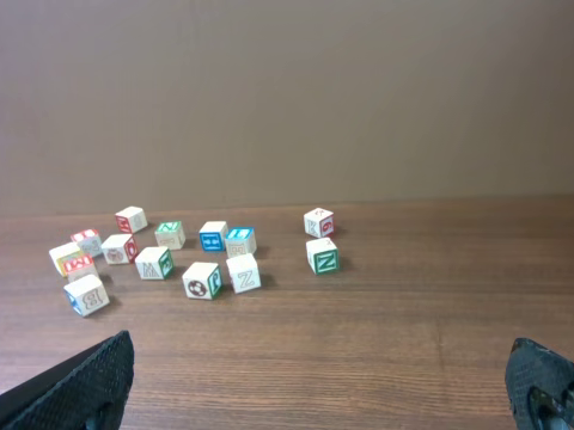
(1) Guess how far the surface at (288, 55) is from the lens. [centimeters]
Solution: 54.7 centimeters or so.
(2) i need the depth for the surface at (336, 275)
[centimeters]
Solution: 44.7 centimeters from the camera.
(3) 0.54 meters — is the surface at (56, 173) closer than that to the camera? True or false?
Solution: false
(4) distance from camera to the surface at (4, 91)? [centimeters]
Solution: 64.4 centimeters.
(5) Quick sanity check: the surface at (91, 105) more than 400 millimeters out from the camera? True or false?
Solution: true
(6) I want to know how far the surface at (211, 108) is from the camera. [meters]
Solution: The camera is 0.601 meters from the surface at (211, 108).
